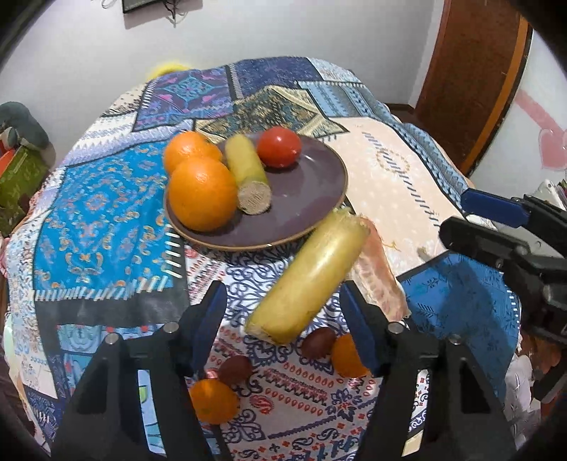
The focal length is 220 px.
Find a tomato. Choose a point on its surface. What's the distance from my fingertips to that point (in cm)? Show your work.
Where the fingertips would meet: at (284, 285), depth ≈ 13.1 cm
Tomato: at (279, 146), depth ≈ 22.0 cm
Forward = object depth − fingertip depth = 22.0 − 13.1 = 8.9 cm
Right of the fingertips ≈ -0.5 cm
Down from the fingertips ≈ -12.2 cm
Total distance = √(forward² + right² + down²) = √(8.9² + (-0.5)² + (-12.2)²) = 15.1 cm
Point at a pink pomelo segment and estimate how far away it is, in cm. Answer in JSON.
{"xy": [377, 277], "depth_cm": 15.5}
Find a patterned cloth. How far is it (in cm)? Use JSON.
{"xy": [106, 213], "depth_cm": 19.2}
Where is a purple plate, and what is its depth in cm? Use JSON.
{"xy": [311, 199], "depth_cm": 21.2}
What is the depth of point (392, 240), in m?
0.20
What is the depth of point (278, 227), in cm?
18.9
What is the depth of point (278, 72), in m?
0.39
